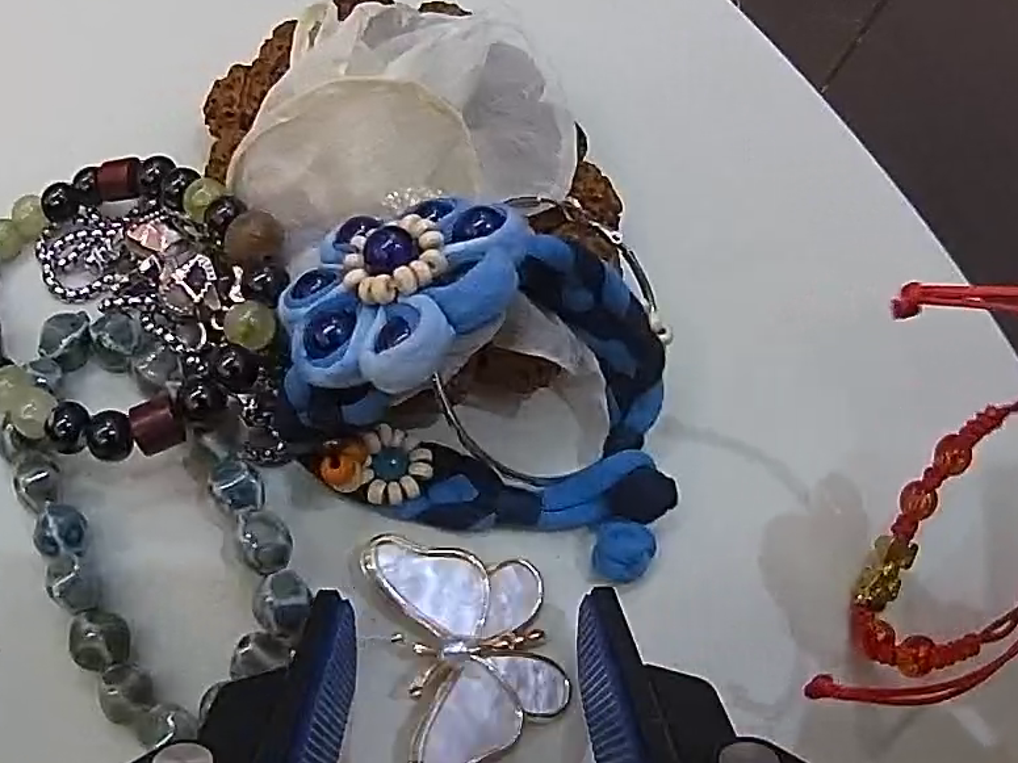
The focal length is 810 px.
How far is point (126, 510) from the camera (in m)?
0.13
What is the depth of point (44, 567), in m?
0.12
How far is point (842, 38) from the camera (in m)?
0.54
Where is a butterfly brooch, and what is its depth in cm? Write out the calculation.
Pixel: (470, 613)
Edge pixels: (448, 550), (495, 756)
Apparent size = sqrt((495 - 448)^2 + (756 - 550)^2) = 211 px
True size: about 3.5 cm
Depth = focal length * true size / apparent size = 810 * 3.5 / 211 = 13.4 cm
